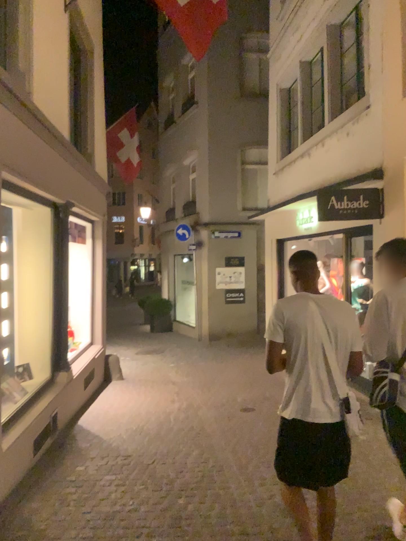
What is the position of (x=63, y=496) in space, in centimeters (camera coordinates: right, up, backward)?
(-103, -173, -337)

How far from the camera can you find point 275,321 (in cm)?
236

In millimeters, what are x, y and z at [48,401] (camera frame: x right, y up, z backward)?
(-1560, -1392, -4605)

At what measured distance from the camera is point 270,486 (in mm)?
3646

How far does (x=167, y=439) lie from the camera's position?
181 inches

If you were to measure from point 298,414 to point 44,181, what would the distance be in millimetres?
3183

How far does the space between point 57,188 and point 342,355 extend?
3.49 metres

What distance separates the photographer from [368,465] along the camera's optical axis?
12.7 ft

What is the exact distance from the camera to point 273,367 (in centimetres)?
235

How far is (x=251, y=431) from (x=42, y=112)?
12.8ft

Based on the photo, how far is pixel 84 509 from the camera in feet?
10.5

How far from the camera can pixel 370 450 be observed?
164 inches

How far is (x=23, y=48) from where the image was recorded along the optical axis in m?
3.88

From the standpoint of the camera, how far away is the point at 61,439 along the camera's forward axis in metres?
4.50

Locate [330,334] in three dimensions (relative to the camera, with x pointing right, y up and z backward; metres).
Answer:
(0.65, -0.35, -2.31)

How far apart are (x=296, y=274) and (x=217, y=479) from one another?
2129mm
